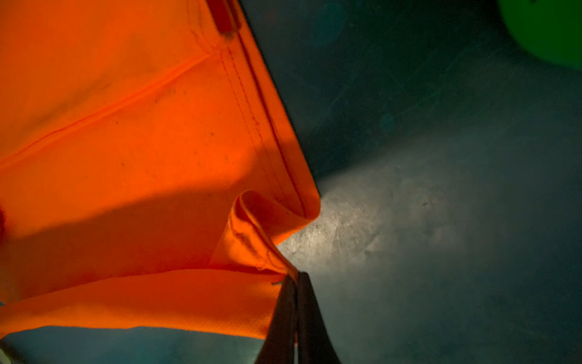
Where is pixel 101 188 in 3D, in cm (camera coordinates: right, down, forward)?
(-15.3, 1.3, 16.3)

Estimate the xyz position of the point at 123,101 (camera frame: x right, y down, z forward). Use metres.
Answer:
(-0.105, -0.040, 0.127)

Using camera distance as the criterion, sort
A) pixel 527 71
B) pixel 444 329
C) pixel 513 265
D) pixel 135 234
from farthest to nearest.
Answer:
pixel 135 234, pixel 444 329, pixel 513 265, pixel 527 71

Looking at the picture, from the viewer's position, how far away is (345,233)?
0.132 metres

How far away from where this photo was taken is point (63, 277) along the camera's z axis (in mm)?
215

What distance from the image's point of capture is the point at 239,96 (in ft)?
0.369

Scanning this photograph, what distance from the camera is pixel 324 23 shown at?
9.7 centimetres

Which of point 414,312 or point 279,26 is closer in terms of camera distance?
point 279,26

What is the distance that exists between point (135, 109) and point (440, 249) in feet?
0.669

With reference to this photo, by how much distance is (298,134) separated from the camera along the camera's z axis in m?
0.118

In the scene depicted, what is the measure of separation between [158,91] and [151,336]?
280 millimetres

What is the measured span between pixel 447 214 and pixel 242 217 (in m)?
0.114

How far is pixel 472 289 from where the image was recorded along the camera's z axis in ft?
0.401

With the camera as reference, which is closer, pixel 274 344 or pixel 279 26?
pixel 274 344

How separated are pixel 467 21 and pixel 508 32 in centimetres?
1.6

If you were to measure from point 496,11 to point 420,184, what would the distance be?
2.88 inches

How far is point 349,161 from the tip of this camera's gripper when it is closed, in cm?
6.9

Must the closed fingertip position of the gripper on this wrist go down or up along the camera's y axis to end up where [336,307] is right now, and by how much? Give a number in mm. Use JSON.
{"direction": "down", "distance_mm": 46}

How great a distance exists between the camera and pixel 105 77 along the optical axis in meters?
0.123

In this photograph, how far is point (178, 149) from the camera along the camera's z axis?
0.430 ft

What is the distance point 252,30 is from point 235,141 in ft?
0.182

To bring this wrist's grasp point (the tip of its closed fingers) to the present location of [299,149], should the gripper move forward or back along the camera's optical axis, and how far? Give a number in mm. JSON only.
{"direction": "forward", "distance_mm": 23}

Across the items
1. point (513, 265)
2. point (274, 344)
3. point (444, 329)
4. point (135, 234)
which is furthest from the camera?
point (135, 234)

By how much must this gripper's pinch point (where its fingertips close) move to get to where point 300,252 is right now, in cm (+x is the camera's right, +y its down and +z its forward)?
(0.8, 0.4, 5.2)

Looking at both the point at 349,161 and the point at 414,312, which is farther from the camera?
the point at 414,312

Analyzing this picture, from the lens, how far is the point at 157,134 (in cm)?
13.1

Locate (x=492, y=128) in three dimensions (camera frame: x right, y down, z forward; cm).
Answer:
(9.3, -1.8, 9.4)
